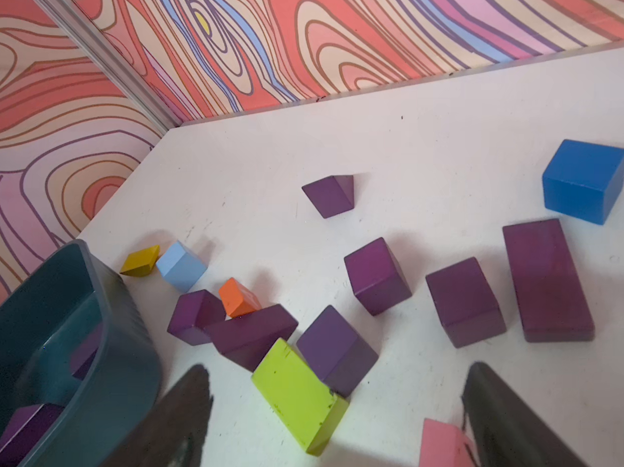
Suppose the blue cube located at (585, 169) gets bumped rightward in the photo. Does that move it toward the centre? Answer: no
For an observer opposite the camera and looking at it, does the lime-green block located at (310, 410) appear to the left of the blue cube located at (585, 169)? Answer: no
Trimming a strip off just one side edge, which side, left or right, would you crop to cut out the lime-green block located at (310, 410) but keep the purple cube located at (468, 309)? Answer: left
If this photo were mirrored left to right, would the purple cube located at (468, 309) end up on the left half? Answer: yes
